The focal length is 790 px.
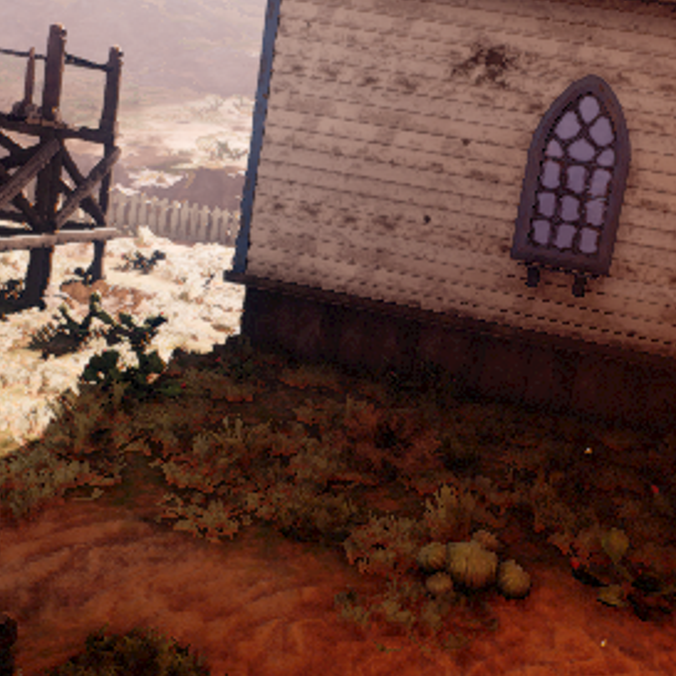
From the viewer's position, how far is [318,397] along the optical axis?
29.5 ft

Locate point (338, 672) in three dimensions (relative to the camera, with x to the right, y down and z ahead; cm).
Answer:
(4, 170, 421)

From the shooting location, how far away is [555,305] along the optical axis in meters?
9.13

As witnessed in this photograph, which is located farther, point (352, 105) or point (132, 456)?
point (352, 105)

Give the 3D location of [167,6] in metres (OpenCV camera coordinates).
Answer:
(-9.78, -20.17, 50.36)

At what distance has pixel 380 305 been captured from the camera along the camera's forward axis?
9790mm

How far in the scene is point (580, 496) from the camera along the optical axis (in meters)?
6.82

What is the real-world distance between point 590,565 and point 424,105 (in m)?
5.88

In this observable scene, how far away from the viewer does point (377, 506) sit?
6.27m

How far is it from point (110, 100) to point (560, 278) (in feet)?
23.3

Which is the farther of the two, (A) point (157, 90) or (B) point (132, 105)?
(A) point (157, 90)

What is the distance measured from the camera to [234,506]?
19.8 ft

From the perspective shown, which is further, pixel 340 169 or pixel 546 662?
pixel 340 169

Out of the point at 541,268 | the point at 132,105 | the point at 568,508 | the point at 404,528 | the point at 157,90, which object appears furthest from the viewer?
the point at 157,90

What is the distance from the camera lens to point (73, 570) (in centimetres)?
502

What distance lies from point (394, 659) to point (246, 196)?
277 inches

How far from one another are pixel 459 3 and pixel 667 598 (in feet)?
22.9

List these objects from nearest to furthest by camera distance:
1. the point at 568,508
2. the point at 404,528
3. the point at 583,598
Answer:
the point at 583,598 < the point at 404,528 < the point at 568,508

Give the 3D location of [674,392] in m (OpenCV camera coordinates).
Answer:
(4.03, 0.66, 8.88)

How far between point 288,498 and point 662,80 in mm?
6132

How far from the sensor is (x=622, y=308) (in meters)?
8.84

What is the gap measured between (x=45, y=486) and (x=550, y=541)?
11.5ft

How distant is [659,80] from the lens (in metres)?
8.33
